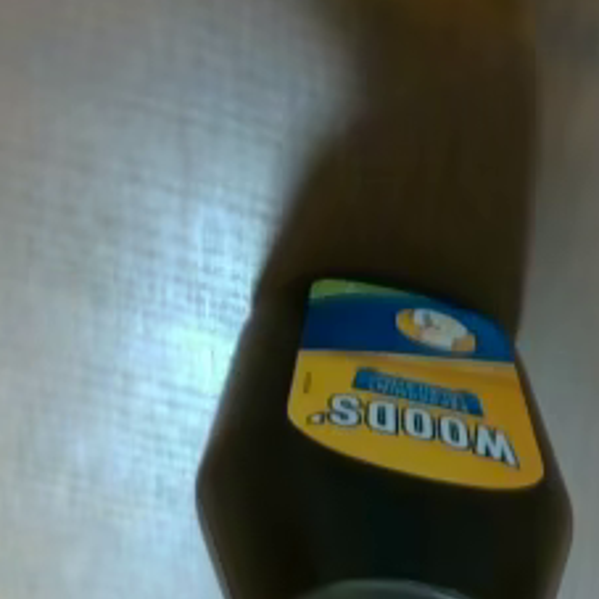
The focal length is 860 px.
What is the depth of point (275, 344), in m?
0.131
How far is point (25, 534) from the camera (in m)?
0.194
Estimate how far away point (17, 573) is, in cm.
20.0
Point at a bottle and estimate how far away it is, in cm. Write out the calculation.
Pixel: (407, 444)
Endpoints: (222, 577), (555, 577)
Size in pixels = 555 - 222 = 333 px
Real size ≈ 4.0 cm
Depth = focal length × real size / size in pixels = 860 × 4.0 / 333 = 10.3 cm
